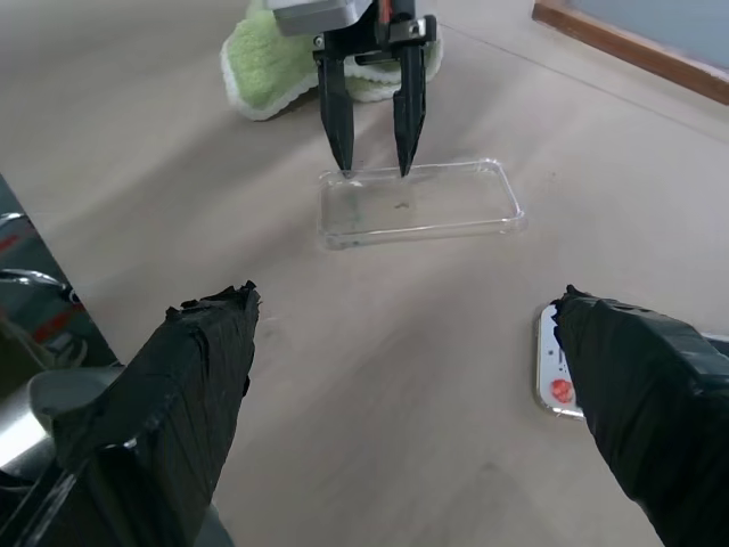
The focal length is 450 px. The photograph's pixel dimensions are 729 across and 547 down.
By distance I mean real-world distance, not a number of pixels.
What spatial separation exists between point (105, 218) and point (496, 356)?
250 mm

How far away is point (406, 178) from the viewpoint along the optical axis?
0.292 m

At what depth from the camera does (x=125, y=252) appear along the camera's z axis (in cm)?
26.7

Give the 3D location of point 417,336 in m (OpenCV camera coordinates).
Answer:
(0.029, 0.031, 0.224)

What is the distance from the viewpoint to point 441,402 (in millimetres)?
204

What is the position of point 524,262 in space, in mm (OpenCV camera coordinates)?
(91, -6, 246)

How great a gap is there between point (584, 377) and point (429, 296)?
0.148 m

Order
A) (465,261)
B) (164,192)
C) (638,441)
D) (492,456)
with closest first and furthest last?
(638,441)
(492,456)
(465,261)
(164,192)

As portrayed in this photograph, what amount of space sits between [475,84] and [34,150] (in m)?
0.338

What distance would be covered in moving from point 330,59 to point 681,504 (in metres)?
0.279

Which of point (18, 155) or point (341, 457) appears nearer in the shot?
point (341, 457)

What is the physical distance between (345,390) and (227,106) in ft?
0.831

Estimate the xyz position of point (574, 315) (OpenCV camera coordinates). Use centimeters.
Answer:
(4.6, 0.9, 9.6)

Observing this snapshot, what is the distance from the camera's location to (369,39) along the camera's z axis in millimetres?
266

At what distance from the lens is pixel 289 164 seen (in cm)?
30.7

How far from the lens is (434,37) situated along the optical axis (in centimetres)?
25.7

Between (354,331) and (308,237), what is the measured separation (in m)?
0.070

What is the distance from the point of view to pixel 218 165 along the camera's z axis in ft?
1.017

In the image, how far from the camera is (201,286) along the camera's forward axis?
0.250 meters

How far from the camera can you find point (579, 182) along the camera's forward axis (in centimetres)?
27.9

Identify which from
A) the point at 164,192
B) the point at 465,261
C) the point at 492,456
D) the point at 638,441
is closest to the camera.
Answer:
the point at 638,441

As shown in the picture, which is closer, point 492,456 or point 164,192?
point 492,456

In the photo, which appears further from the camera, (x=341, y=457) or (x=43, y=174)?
(x=43, y=174)
